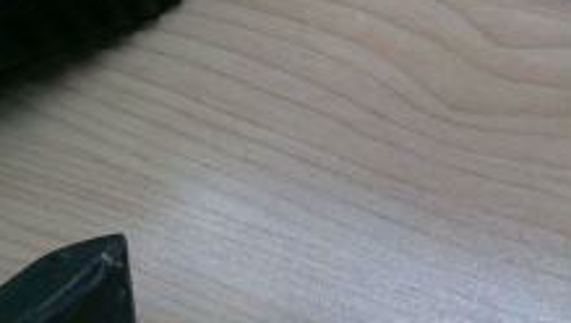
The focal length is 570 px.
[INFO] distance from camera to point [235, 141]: 15 centimeters.
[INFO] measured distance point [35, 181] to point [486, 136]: 11 centimeters.
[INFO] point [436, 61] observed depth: 15 centimeters.
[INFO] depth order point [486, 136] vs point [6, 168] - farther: Point [6, 168].
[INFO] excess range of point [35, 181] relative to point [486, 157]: 2 centimeters.
